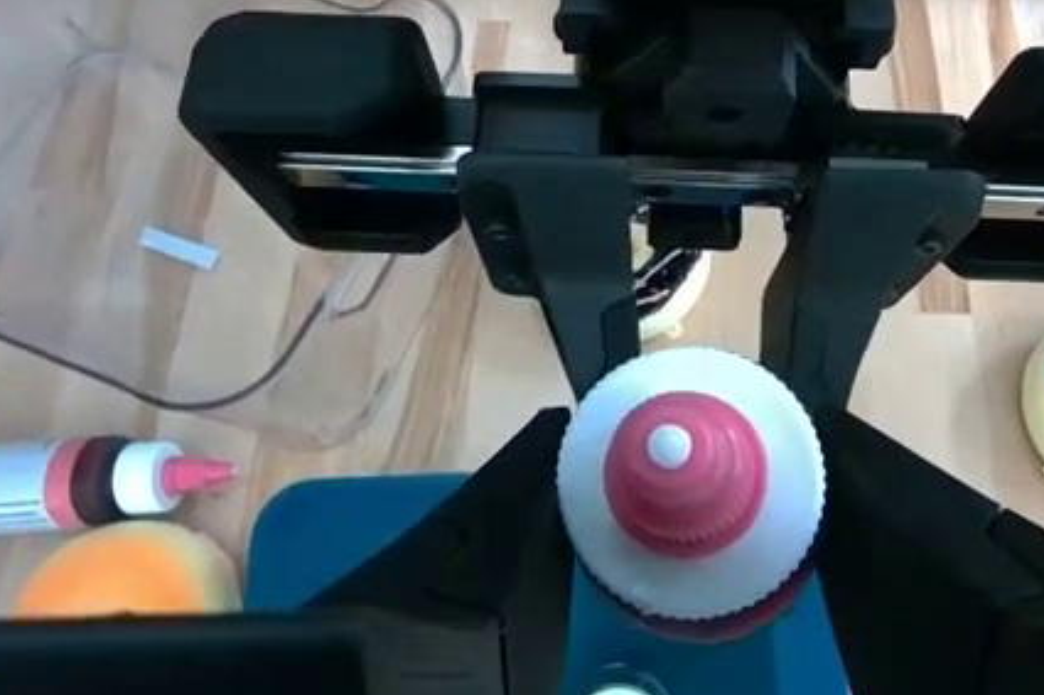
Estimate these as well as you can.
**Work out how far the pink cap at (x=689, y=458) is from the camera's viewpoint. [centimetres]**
7.4cm

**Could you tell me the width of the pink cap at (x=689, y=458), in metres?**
0.015m

